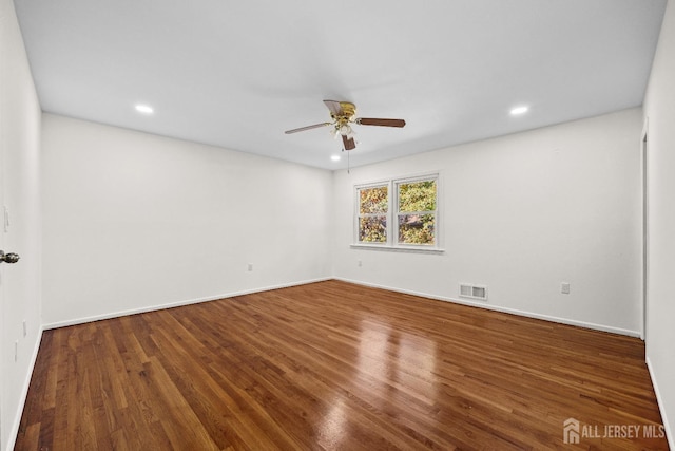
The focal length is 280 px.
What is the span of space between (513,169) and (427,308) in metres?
2.30

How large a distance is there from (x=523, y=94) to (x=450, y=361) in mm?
2648

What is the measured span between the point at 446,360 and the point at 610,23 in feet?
8.87

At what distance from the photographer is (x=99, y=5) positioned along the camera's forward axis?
169cm

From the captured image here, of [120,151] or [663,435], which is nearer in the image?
[663,435]

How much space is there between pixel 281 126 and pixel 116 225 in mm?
2523

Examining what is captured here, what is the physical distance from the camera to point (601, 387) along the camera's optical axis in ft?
6.72

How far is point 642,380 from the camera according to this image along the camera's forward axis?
212 centimetres

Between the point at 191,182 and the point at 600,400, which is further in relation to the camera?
the point at 191,182

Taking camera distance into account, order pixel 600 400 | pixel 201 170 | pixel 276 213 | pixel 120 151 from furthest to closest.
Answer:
pixel 276 213, pixel 201 170, pixel 120 151, pixel 600 400

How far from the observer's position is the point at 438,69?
7.66 feet

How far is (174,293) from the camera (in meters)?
4.10

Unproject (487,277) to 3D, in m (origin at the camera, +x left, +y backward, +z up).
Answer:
(-2.21, -4.06, -0.76)

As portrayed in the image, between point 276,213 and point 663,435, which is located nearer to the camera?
point 663,435

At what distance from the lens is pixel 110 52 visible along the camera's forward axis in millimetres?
2135

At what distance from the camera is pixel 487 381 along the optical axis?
2.11 m

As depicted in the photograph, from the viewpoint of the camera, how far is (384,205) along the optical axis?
5.52 m

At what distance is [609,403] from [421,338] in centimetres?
143

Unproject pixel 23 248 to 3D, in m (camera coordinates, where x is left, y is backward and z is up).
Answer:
(2.34, -2.06, -0.17)

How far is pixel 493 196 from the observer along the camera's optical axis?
4031 mm

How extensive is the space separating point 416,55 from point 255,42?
1.21 metres

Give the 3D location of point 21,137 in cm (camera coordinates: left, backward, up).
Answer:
(228, -199, 63)

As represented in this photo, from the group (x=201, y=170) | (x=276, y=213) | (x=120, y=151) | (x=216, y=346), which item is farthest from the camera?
(x=276, y=213)
